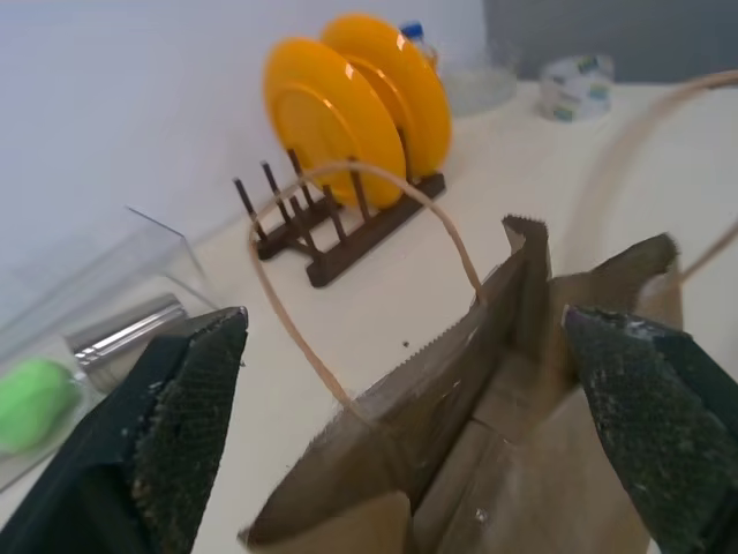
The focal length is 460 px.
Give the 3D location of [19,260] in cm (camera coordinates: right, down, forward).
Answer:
(-38.0, -2.1, 48.7)

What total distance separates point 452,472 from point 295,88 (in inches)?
13.00

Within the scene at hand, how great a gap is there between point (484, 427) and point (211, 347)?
0.202m

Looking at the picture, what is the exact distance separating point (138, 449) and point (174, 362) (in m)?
0.015

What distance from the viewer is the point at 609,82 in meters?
0.554

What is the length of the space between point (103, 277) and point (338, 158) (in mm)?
329

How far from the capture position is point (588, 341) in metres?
0.093

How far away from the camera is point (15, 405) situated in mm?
364

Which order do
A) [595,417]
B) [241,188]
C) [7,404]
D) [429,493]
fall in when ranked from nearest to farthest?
1. [595,417]
2. [429,493]
3. [7,404]
4. [241,188]

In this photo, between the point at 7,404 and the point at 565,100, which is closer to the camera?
the point at 7,404

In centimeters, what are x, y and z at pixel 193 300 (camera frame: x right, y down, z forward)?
(-19.0, 2.3, 48.9)

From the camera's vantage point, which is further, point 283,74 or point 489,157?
point 489,157

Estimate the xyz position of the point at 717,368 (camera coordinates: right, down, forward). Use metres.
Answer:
(0.054, 0.014, 0.069)

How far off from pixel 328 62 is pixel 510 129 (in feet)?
1.097

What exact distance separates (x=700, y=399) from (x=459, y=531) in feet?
0.648

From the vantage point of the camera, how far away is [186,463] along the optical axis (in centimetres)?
7.0

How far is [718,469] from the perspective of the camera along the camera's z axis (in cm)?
6.2

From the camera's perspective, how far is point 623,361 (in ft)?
0.266

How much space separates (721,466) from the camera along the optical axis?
62mm

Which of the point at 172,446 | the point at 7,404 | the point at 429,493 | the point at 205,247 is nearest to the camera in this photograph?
the point at 172,446

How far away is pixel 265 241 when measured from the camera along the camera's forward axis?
1.666 feet

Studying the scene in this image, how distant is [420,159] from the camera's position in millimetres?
469

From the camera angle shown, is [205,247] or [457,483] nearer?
[457,483]
